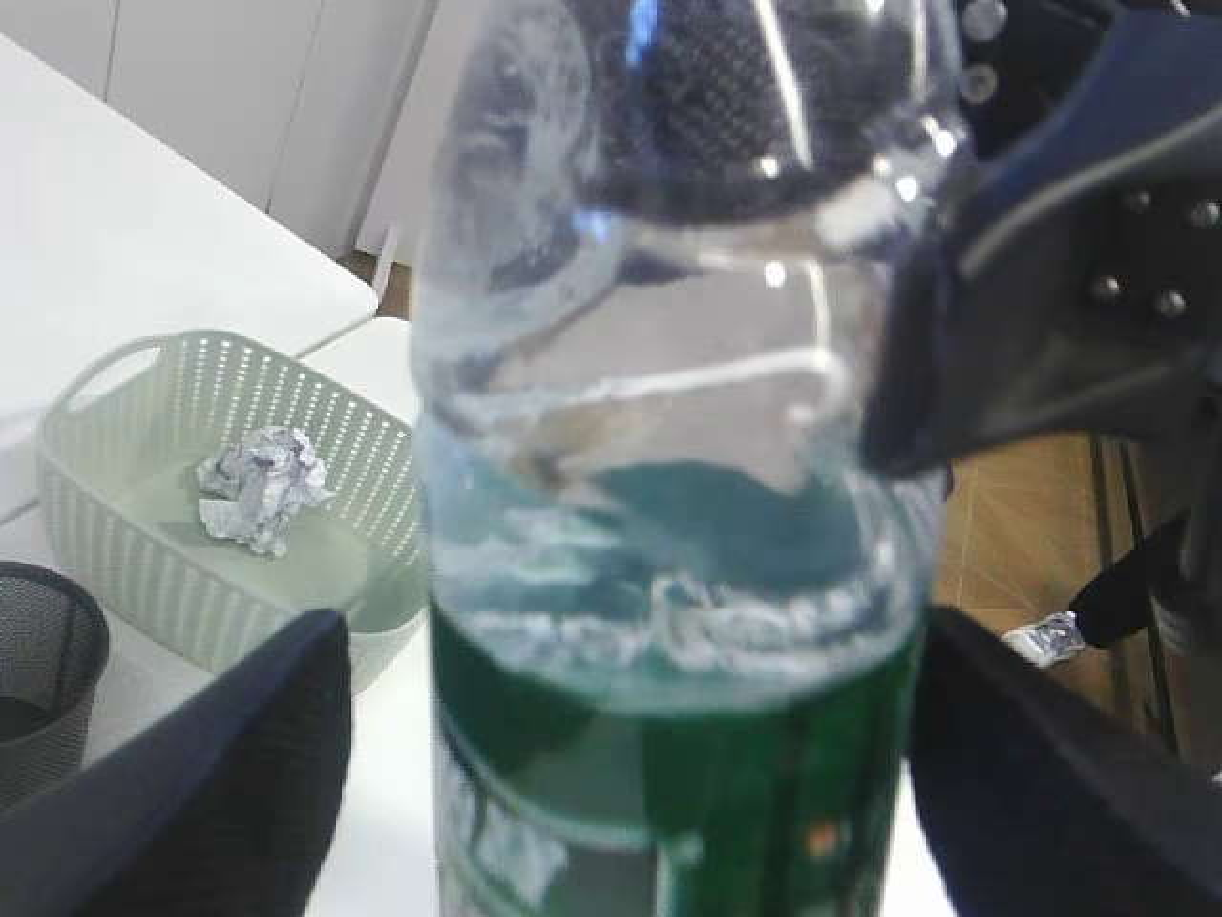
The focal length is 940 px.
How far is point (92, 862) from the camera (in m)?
0.068
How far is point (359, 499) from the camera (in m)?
0.591
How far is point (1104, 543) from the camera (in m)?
3.299
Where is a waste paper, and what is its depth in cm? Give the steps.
Pixel: (262, 488)
Edges: (204, 530), (323, 460)
Span in the image = √((323 - 204)² + (530 - 460)²) = 138 px
Real span ≈ 7.5 cm
Depth = focal length · real span / span in the image = 940 · 7.5 / 138 = 51.1 cm
